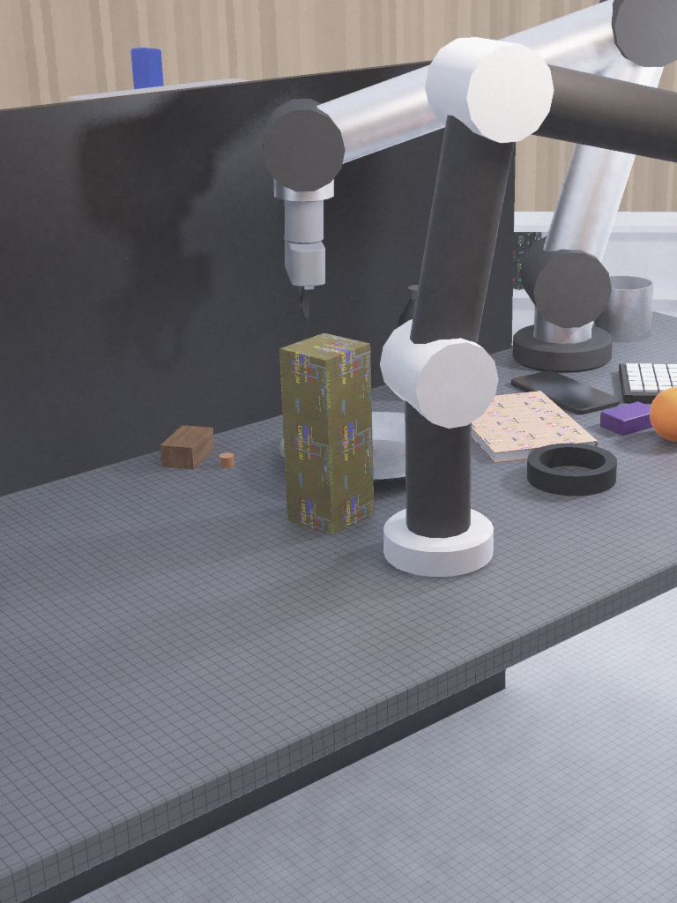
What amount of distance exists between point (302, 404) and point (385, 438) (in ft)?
0.974

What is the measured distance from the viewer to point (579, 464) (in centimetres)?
158.1

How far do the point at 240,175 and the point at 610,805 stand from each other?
1.284 meters

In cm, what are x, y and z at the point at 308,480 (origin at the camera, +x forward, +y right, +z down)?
(142.3, -3.2, 3.1)

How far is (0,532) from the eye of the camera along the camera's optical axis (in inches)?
57.47

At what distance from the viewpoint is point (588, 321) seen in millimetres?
1888

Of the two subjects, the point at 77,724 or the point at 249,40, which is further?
the point at 249,40

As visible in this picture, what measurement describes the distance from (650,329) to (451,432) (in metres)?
0.858

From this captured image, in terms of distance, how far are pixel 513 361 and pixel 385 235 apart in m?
0.387

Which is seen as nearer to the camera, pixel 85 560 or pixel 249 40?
pixel 85 560

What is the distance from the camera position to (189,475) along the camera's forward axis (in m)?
1.593

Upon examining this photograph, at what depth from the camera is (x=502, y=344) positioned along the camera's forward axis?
2.469 m

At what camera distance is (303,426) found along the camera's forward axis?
1404 millimetres

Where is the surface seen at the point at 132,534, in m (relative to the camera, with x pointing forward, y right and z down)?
(1.443, -0.223, 0.090)

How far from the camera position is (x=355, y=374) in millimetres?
1394

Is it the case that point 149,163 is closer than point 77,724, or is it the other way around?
point 77,724

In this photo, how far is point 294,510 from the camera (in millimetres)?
1453
